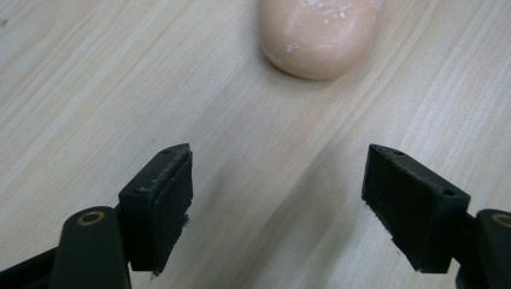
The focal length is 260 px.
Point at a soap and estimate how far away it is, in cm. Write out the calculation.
Position in the image: (319, 36)
Opposite edges: (259, 40), (373, 40)
Size in pixels = 373 - 259 = 114 px
Physical size ≈ 5.1 cm
Distance = focal length · physical size / size in pixels = 260 · 5.1 / 114 = 11.6 cm
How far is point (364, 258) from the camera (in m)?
0.117
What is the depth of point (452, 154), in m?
0.126
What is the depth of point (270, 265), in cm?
11.7
